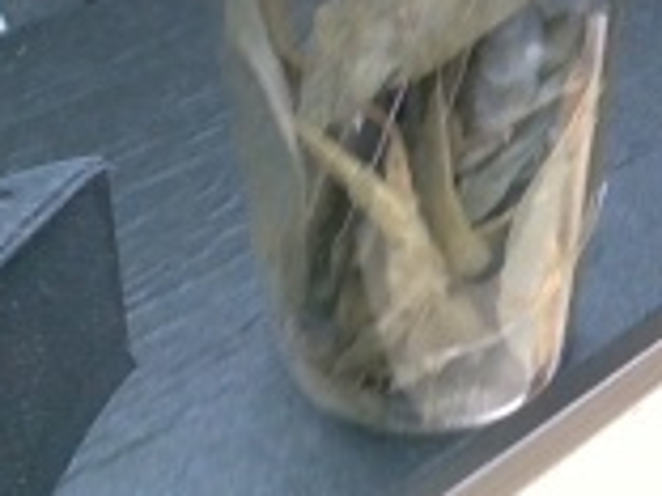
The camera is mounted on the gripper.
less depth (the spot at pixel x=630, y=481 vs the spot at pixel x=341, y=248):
the spot at pixel x=341, y=248
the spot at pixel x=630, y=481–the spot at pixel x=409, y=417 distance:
0.264 meters
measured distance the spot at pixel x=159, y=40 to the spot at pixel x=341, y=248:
0.158 meters
